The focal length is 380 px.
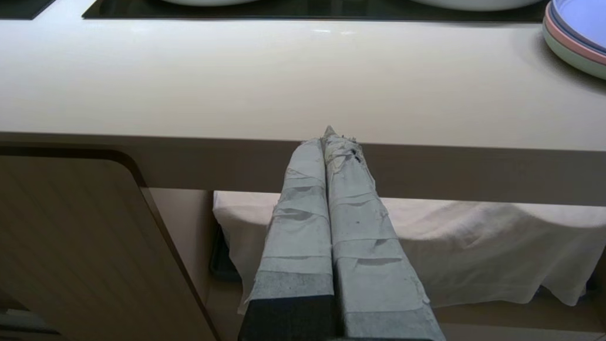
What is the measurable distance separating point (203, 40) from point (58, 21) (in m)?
0.258

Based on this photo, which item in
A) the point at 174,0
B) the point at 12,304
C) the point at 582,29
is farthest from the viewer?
the point at 12,304

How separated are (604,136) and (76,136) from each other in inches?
21.88

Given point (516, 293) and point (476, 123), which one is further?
point (516, 293)

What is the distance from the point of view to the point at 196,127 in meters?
0.403

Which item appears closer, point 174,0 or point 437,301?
point 174,0

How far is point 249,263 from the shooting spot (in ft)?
2.381

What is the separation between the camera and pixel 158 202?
1.683 ft

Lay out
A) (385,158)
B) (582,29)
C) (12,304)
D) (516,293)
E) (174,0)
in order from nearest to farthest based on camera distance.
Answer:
(385,158) → (582,29) → (174,0) → (516,293) → (12,304)

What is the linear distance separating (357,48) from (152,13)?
13.24 inches

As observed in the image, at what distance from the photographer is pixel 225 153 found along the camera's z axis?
0.405m

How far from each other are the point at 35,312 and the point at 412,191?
2.874 ft

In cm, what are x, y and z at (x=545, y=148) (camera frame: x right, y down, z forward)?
(24.0, -2.2, 37.6)

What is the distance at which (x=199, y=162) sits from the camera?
421 mm

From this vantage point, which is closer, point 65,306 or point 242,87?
point 242,87

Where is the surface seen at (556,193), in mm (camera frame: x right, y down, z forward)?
(282, 26, 423)

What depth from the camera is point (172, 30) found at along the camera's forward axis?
553 mm

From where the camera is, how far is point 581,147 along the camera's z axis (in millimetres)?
377

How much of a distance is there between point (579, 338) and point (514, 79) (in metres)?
0.651

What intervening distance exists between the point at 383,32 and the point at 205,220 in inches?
18.40

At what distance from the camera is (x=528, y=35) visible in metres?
0.534

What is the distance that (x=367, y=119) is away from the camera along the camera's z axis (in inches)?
16.14

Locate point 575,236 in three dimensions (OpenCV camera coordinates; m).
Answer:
(0.466, 0.112, 0.649)
